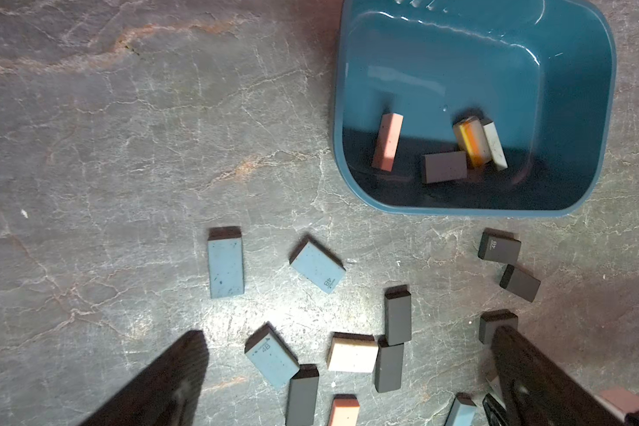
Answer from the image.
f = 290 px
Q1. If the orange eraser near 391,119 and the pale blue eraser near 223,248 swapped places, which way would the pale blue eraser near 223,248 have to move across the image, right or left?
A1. Right

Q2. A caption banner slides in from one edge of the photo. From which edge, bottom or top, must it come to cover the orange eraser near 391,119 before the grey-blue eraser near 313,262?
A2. Top

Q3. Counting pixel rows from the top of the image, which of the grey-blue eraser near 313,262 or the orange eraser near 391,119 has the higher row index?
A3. The grey-blue eraser

